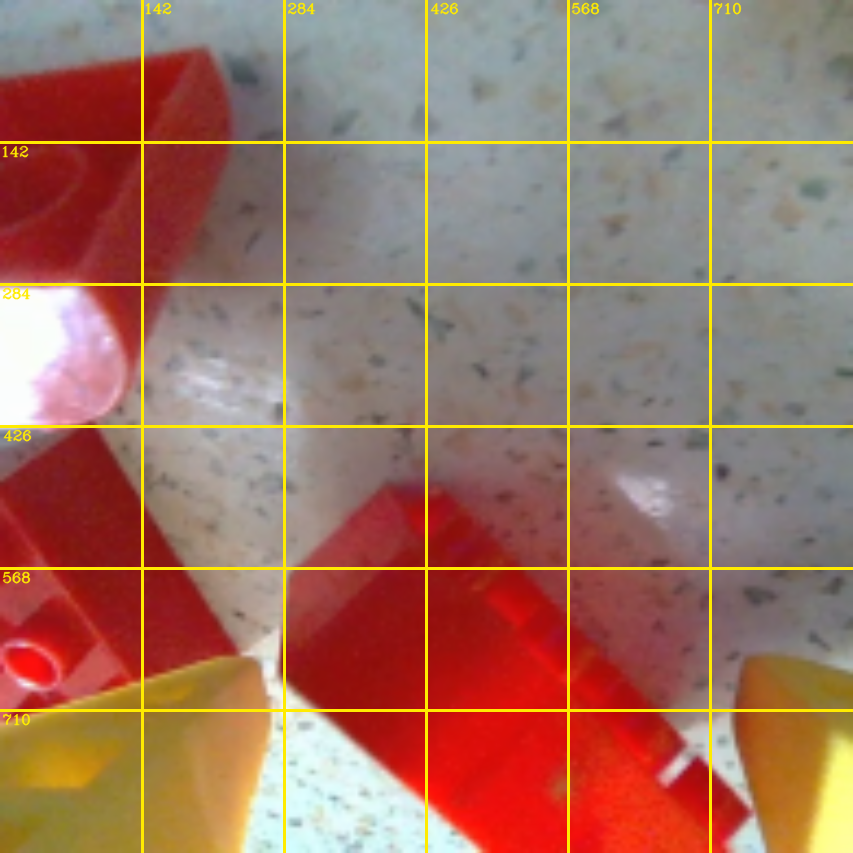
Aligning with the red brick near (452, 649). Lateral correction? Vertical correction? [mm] left by 5, then up by 16
